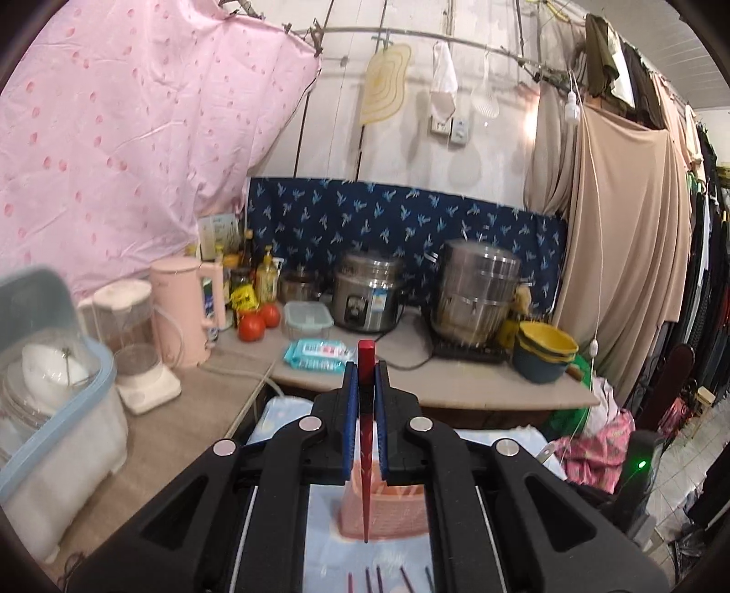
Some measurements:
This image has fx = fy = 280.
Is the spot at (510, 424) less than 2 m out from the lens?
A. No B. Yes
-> B
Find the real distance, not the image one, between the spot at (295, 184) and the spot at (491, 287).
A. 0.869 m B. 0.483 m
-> A
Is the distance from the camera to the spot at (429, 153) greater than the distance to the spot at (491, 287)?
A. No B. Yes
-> B
